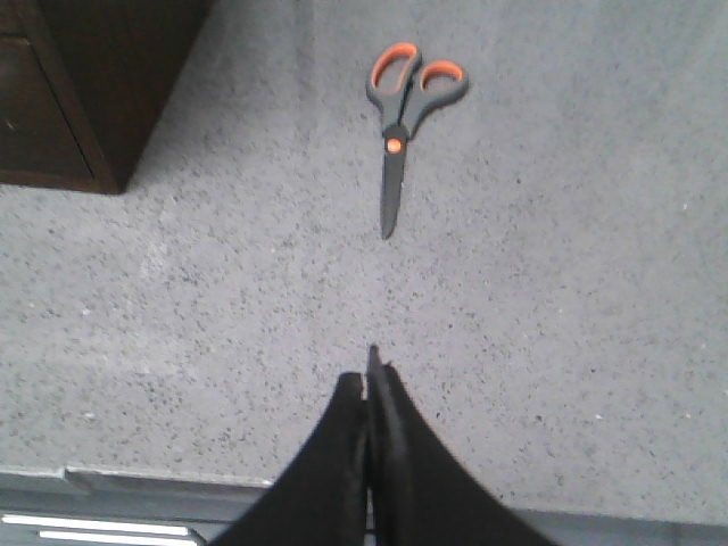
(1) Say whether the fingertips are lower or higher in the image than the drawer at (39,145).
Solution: In the image, the fingertips appear lower than the drawer at (39,145).
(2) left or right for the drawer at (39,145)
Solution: Compared with the jaws, the drawer at (39,145) is off to the left.
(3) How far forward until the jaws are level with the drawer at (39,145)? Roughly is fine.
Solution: Depth-wise, along the approach, the drawer at (39,145) lies in front of the fingers by 9 inches.
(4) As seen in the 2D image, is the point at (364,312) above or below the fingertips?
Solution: In the 2D image, the point at (364,312) is above the fingertips.
